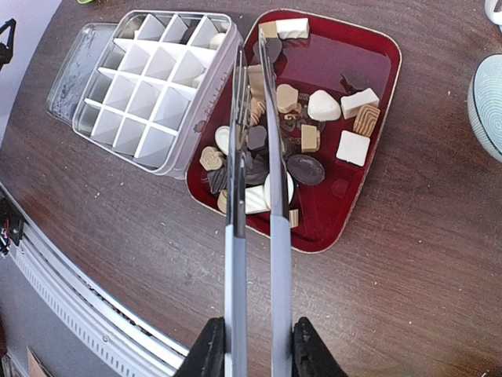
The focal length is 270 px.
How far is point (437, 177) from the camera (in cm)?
22.1
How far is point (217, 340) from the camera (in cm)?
7.3
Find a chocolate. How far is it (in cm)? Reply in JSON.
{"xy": [306, 169], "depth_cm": 24.0}
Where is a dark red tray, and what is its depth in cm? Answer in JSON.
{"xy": [339, 47], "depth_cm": 25.8}
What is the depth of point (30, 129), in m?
0.417
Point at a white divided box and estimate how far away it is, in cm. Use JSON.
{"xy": [142, 89], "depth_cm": 27.0}
